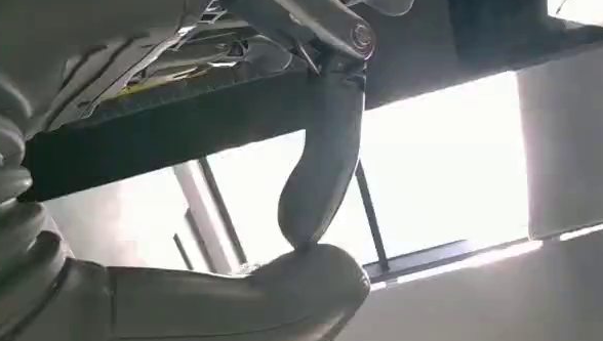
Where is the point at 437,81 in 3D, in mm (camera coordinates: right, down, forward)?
(106, -69, 338)

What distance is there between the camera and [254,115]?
0.317 m

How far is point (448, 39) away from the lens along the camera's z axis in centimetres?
33.0

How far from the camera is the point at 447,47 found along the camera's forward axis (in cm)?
33.2

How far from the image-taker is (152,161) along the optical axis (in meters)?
0.333

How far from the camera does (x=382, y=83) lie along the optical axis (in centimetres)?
33.6

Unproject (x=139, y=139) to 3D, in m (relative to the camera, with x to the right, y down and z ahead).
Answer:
(-0.116, -0.023, 0.326)

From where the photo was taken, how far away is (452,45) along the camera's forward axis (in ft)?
1.089

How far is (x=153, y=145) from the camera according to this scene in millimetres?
328

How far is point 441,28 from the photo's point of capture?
32.7cm

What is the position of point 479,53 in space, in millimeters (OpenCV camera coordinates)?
(139, -91, 335)

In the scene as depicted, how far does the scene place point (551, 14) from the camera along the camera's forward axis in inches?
13.03
